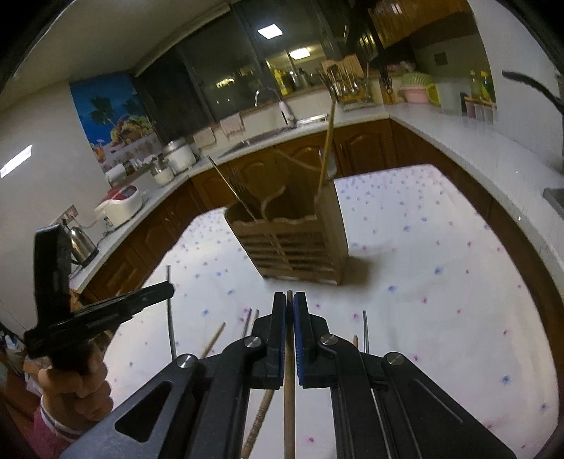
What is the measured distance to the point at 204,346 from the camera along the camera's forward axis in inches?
11.28

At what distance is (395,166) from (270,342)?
4.364 feet

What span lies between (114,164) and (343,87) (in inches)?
76.79

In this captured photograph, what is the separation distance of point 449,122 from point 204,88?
2.033 m

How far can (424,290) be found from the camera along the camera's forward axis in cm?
23.2

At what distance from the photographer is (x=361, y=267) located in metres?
0.304

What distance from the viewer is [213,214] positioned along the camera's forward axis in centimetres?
68.0

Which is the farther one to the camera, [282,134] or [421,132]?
[282,134]

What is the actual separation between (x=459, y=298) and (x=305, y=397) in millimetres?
215

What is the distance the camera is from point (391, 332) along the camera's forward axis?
0.212m

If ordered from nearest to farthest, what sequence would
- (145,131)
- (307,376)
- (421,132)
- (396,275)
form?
(307,376) < (396,275) < (421,132) < (145,131)

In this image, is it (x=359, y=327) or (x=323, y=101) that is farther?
(x=323, y=101)

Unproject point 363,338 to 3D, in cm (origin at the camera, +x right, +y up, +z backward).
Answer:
(8.9, -11.0, -22.1)

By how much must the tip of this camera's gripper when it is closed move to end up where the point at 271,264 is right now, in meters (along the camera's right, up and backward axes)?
(-0.023, 0.002, -0.202)

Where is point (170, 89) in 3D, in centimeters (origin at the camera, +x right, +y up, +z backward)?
(-121.0, 159.3, -160.6)

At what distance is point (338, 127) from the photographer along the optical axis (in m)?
1.063

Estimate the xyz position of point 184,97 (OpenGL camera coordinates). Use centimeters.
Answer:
(-103.6, 147.0, -167.0)

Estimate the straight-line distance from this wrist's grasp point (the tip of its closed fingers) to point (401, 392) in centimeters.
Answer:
8.9

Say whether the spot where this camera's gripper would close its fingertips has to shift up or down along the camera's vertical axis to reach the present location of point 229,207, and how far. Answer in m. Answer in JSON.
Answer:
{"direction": "up", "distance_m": 0.088}

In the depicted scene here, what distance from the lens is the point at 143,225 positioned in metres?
1.065

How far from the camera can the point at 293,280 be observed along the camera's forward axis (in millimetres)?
336

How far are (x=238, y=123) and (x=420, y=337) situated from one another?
189.4 centimetres

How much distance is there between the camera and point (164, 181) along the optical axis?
1477 millimetres

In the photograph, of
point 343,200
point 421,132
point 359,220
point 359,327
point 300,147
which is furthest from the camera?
point 300,147

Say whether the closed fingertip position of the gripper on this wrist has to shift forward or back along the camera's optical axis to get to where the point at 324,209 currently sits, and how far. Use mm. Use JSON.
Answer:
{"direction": "forward", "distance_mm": 110}

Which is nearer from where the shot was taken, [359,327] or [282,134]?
[359,327]

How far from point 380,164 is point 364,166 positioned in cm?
9.7
